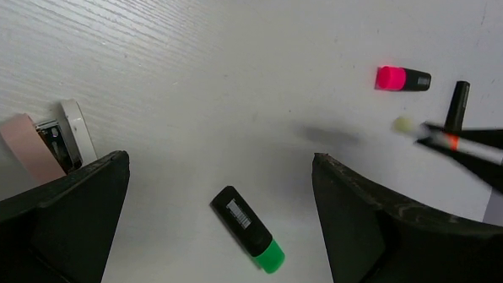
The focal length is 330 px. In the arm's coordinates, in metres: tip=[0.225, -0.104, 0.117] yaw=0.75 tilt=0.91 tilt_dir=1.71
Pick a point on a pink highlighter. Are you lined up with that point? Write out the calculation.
Pink highlighter: at (392, 78)
Going straight down, the gripper lands at: (135, 124)
Offset right in the image ≈ 0.284 m
Offset up in the image ≈ 0.024 m
Image right, in the arm's axes = (cos(yaw), sin(yaw)) = (cos(0.75), sin(0.75)) = (0.732, 0.682)
Image up, in the arm's axes = (-sin(yaw), cos(yaw)) = (-0.682, 0.732)
Move = offset right × image right + offset up × image up = 0.284 × (0.732, 0.682) + 0.024 × (-0.682, 0.732) = (0.192, 0.211) m
Target = tip + move = (0.225, -0.104) + (0.192, 0.211) = (0.417, 0.107) m
Length of the move = √(0.192² + 0.211²) = 0.285 m
Lined up (within 0.02 m)? 0.285 ≥ 0.02, so no
